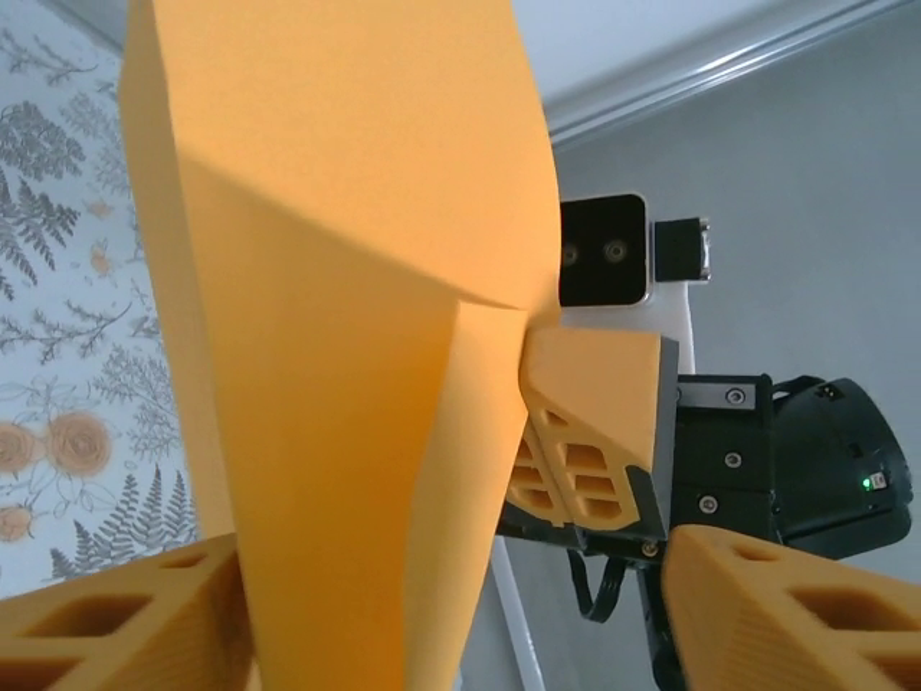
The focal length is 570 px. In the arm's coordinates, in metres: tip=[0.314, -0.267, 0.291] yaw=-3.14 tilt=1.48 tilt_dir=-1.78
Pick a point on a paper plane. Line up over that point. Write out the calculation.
Paper plane: pixel (346, 360)
Going straight down, the gripper lands at: (456, 559)
Offset right in the picture ≈ -0.039 m
Offset up in the picture ≈ 0.009 m
Picture right, in the arm's axes = (cos(yaw), sin(yaw)) = (cos(-3.14), sin(-3.14)) = (-1.000, -0.002)
Picture up, in the arm's axes = (-sin(yaw), cos(yaw)) = (0.002, -1.000)
Move = offset right × picture right + offset up × picture up = -0.039 × (-1.000, -0.002) + 0.009 × (0.002, -1.000) = (0.039, -0.009) m
Target = tip + move = (0.314, -0.267) + (0.039, -0.009) = (0.353, -0.276) m
Length of the move = √(0.039² + (-0.009)²) = 0.040 m
Already lined up (within 0.02 m)? 0.040 ≥ 0.02, so no
